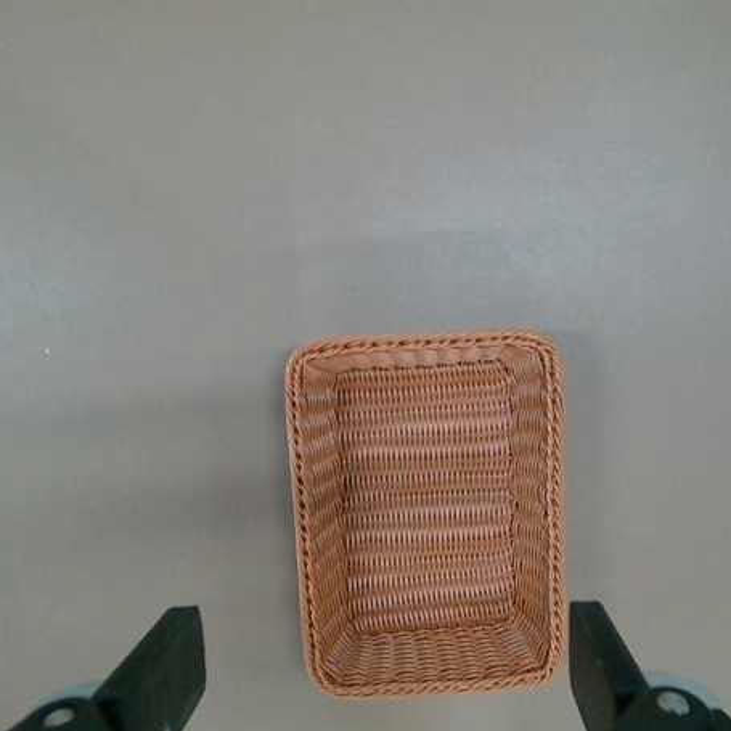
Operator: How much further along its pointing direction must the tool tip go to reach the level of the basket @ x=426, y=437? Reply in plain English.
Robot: I'd say 17.5 in.
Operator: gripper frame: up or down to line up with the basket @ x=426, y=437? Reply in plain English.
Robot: Move the gripper down.
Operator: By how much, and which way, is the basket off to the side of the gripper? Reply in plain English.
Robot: It comes to 0.5 in to the right.
